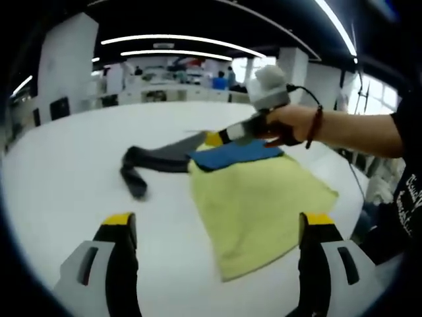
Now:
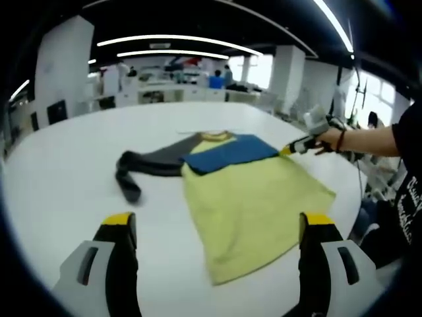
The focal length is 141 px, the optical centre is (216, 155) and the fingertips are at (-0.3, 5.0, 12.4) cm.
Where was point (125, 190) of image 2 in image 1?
[131, 184]
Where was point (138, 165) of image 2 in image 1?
[143, 161]
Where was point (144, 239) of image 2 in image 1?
[151, 234]
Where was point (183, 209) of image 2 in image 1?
[190, 204]
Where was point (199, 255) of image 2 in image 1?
[207, 251]
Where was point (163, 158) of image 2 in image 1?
[169, 155]
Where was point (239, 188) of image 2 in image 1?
[245, 185]
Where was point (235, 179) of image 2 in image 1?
[240, 177]
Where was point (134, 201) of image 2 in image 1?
[140, 196]
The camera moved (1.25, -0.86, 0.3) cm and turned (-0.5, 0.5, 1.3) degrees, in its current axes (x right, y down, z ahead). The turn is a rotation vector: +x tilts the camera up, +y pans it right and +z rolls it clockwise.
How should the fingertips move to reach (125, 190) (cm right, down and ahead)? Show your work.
In image 1: (131, 184)
Lens distortion: too large to triangulate
Estimated depth ~ 22.7 cm
Right of the camera ~ -17.8 cm
Down from the camera ~ 6.8 cm
Offset = (right, down, depth) - fingertips = (-17.8, 6.8, 22.7) - (-0.3, 5.0, 12.4) = (-17.5, 1.8, 10.3) cm
If I closed now, would that point be between the fingertips? no
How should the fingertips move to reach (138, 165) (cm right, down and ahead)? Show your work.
In image 1: (143, 161)
Lens distortion: too large to triangulate
Estimated depth ~ 29.5 cm
Right of the camera ~ -18.6 cm
Down from the camera ~ 2.4 cm
Offset = (right, down, depth) - fingertips = (-18.6, 2.4, 29.5) - (-0.3, 5.0, 12.4) = (-18.3, -2.6, 17.1) cm
If I closed now, would that point be between the fingertips? no
